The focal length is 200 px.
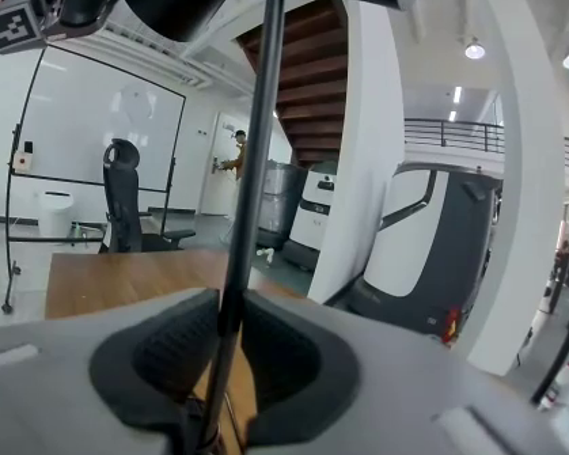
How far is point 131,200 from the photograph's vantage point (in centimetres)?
89.2

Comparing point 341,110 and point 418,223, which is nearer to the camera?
point 418,223

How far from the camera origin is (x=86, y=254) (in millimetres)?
418

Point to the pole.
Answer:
[247, 182]

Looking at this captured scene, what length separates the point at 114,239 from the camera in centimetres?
99.5

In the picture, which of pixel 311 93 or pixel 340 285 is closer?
pixel 340 285

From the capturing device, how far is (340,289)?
1617 mm

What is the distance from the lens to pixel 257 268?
1867mm

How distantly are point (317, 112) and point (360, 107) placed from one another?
1.582 meters

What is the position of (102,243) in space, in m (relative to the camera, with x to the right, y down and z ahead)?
(-1.155, 0.158, 1.007)

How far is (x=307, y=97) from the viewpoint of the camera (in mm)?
2250

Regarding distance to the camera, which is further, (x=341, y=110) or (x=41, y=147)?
(x=341, y=110)

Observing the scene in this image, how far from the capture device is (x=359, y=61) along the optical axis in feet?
3.409

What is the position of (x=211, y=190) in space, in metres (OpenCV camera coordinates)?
(-1.435, -0.710, 3.816)

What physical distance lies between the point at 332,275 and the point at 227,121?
3.601 m

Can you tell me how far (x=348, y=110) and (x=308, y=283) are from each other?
1.405 meters

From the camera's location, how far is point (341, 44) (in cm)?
155.2

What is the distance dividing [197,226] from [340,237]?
8.492ft
